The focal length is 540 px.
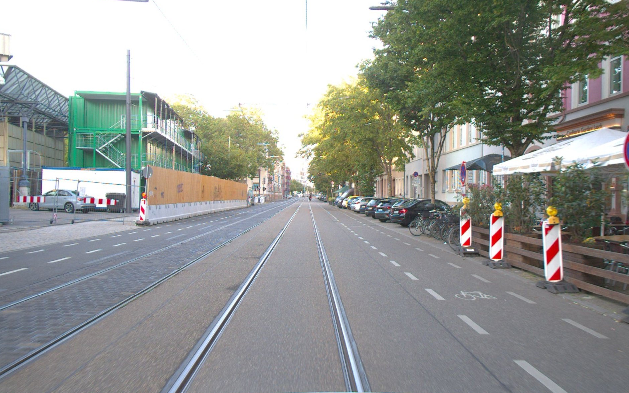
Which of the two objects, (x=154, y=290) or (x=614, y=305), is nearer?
(x=614, y=305)

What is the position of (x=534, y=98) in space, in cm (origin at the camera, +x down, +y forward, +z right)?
(-278, 1581, 650)

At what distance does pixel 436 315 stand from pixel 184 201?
30857 mm

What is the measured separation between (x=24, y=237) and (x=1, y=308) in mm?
12888

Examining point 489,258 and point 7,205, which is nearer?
point 489,258

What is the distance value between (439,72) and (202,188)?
28.0 metres

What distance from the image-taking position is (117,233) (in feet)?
75.0

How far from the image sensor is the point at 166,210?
31645 millimetres

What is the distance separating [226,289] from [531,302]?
480 centimetres

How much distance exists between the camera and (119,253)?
46.4 ft

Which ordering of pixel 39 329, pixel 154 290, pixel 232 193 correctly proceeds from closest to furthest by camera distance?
1. pixel 39 329
2. pixel 154 290
3. pixel 232 193

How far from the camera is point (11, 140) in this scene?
135 ft

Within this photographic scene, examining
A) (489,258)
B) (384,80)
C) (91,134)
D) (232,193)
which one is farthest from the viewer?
(232,193)

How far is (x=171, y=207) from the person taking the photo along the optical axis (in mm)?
32996

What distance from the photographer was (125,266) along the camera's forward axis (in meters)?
11.5

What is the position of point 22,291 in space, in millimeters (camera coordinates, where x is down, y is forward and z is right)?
(1408, 8396, -4525)

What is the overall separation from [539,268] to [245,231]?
46.5 ft

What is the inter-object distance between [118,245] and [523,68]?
13847 mm

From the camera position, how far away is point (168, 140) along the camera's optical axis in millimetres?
48355

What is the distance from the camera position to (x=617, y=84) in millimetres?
19726

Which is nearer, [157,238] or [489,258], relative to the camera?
[489,258]

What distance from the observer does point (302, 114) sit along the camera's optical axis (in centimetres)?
7003

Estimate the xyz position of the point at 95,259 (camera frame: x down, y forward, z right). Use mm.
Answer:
(1435, 12889, -5212)
